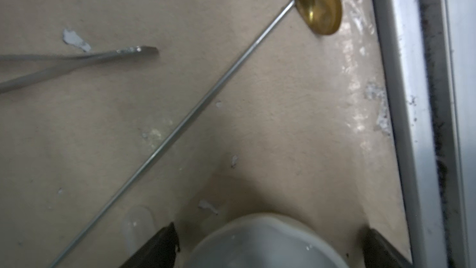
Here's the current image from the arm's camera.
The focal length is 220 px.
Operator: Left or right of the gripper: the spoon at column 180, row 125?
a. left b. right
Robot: a. left
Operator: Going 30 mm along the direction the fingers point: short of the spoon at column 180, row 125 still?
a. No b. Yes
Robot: a. No
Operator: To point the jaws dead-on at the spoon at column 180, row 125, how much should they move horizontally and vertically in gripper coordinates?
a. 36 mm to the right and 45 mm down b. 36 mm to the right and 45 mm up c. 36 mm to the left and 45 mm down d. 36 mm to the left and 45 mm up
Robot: d. 36 mm to the left and 45 mm up
